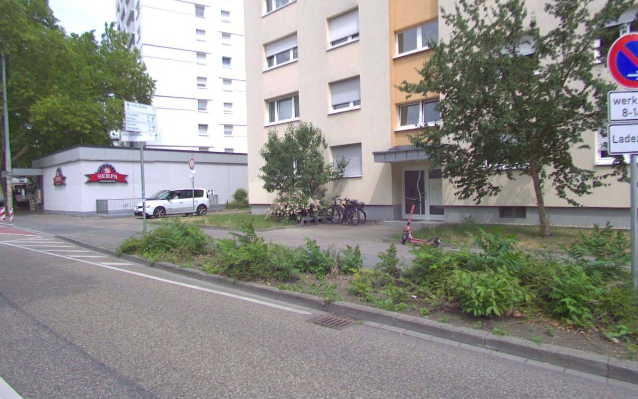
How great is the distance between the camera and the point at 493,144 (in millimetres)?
10064

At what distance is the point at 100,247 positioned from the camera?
12644 mm

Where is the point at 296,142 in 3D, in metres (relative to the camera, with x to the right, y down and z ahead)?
(-0.97, -2.34, 17.29)

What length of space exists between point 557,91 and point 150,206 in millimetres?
20165

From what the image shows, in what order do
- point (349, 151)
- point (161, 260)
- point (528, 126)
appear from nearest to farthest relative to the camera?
point (161, 260) → point (528, 126) → point (349, 151)

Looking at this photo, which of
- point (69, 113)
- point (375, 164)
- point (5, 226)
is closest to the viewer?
point (375, 164)

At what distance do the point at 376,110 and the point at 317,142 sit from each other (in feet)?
8.74

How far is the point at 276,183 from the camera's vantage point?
16596 mm

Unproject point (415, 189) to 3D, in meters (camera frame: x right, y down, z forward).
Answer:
(3.77, -0.37, 16.43)

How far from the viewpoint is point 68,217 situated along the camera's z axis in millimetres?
26489

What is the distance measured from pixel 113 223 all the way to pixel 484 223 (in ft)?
65.4

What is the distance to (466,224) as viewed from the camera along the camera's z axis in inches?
566

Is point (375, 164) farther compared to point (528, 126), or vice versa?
point (375, 164)

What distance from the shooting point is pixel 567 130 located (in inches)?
369

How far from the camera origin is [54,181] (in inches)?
1120

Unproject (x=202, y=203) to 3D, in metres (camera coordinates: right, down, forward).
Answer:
(-7.32, 0.24, 25.33)

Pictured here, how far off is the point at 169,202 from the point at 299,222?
36.1 ft

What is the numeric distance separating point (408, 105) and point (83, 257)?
1250cm

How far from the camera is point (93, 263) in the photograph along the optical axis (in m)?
10.0

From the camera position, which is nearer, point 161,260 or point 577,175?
point 161,260

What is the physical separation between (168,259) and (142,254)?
1445mm

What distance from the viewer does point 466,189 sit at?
11.7m

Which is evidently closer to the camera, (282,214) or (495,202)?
(495,202)
